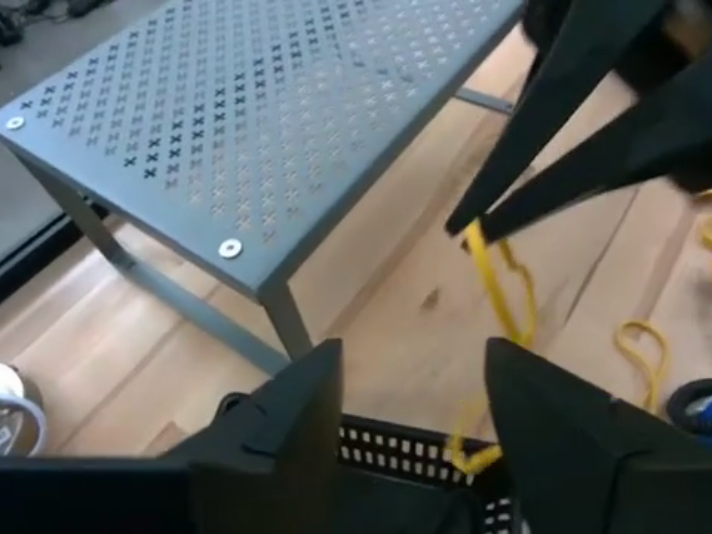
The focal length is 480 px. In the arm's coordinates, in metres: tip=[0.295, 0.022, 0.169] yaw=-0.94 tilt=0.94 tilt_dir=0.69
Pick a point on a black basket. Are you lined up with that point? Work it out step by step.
Black basket: at (404, 488)
Where the gripper would land if lowered vertically: (422, 493)
Error right in the picture ≈ -0.010 m
Error up in the picture ≈ 0.003 m
Picture right, in the arm's axes = (cos(yaw), sin(yaw)) = (cos(-0.94), sin(-0.94)) = (0.590, -0.808)
Picture up, in the arm's axes = (-sin(yaw), cos(yaw)) = (0.808, 0.590)
Move = error right × picture right + error up × picture up = -0.010 × (0.590, -0.808) + 0.003 × (0.808, 0.590) = (-0.003, 0.010) m
Target = tip + move = (0.295, 0.022) + (-0.003, 0.010) = (0.292, 0.032) m
Length of the move = √((-0.003)² + 0.010²) = 0.010 m
Lined up (within 0.02 m)? 0.010 < 0.02, so yes
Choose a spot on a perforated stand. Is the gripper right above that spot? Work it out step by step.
Perforated stand: at (229, 120)
Where the gripper would land if lowered vertically: (422, 493)
Error right in the picture ≈ -0.090 m
Error up in the picture ≈ 0.158 m
Picture right, in the arm's axes = (cos(yaw), sin(yaw)) = (cos(-0.94), sin(-0.94)) = (0.590, -0.808)
Picture up, in the arm's axes = (-sin(yaw), cos(yaw)) = (0.808, 0.590)
Move = error right × picture right + error up × picture up = -0.090 × (0.590, -0.808) + 0.158 × (0.808, 0.590) = (0.075, 0.166) m
Target = tip + move = (0.295, 0.022) + (0.075, 0.166) = (0.370, 0.188) m
Length of the move = √(0.075² + 0.166²) = 0.182 m
Lined up (within 0.02 m)? 0.182 ≥ 0.02, so no
